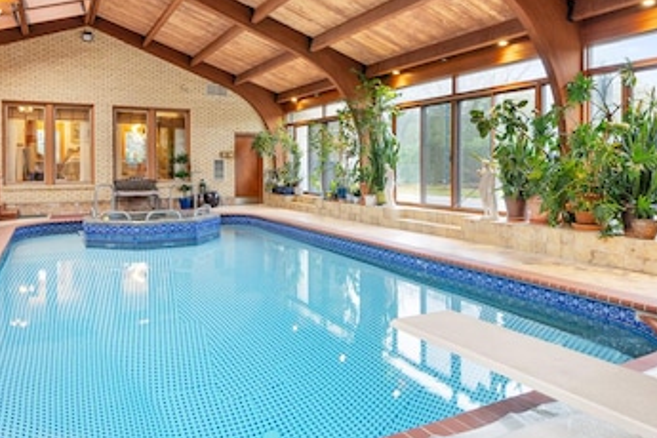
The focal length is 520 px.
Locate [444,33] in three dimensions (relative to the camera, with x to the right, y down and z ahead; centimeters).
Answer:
(180, -290, 787)

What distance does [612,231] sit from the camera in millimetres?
5494

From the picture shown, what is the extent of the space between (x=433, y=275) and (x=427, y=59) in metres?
4.18

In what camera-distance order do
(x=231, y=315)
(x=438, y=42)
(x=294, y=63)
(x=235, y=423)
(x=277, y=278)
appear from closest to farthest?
(x=235, y=423), (x=231, y=315), (x=277, y=278), (x=438, y=42), (x=294, y=63)

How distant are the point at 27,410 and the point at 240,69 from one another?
10.5m

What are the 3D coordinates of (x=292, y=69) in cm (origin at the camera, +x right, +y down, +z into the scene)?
(-80, -337, 1138)

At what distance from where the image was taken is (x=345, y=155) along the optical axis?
10473mm

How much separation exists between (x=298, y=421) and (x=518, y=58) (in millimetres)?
6330

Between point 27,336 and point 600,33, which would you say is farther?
point 600,33

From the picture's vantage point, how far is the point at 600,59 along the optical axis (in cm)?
627

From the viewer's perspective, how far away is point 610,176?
5495 millimetres

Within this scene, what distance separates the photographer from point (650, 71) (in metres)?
5.84

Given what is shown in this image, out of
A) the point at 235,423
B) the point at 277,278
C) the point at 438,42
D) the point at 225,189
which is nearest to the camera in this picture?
the point at 235,423

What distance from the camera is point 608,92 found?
6249mm

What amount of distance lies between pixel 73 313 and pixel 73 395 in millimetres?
1731

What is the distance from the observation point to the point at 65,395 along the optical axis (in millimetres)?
2990

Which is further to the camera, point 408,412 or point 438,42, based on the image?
point 438,42

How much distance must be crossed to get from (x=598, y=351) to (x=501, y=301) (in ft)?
4.22

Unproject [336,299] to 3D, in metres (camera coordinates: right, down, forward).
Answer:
(0.07, 0.74, 5.05)

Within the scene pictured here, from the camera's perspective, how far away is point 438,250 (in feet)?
20.7

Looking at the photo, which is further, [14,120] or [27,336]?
[14,120]

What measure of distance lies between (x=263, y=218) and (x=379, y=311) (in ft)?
19.2

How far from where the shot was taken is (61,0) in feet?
31.8
